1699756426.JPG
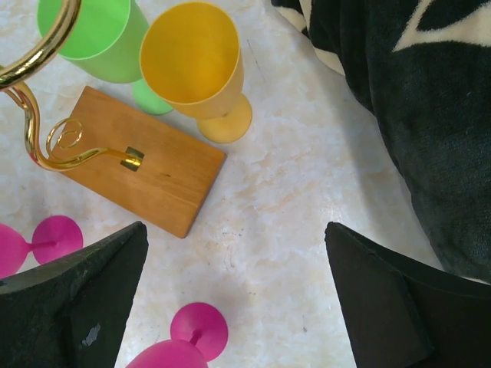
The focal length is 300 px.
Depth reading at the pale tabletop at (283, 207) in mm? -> 380 mm
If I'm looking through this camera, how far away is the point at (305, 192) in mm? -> 379 mm
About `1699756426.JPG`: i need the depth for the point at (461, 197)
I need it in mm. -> 218 mm
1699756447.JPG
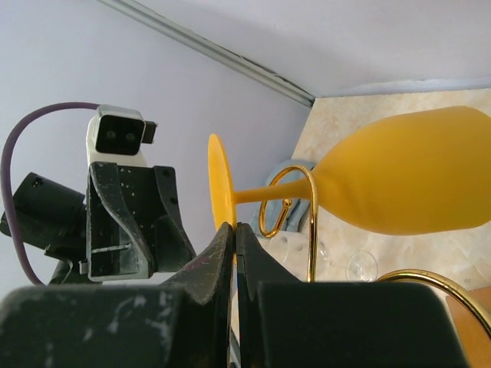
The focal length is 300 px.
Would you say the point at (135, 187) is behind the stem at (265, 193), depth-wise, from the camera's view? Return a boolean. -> true
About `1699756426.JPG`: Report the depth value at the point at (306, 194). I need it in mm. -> 379 mm
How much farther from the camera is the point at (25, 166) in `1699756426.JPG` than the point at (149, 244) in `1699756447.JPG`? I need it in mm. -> 154 mm
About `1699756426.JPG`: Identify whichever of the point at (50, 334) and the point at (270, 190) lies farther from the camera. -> the point at (270, 190)
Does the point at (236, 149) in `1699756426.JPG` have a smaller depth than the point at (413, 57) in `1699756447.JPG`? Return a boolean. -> true
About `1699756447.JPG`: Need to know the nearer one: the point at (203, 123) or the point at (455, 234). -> the point at (455, 234)
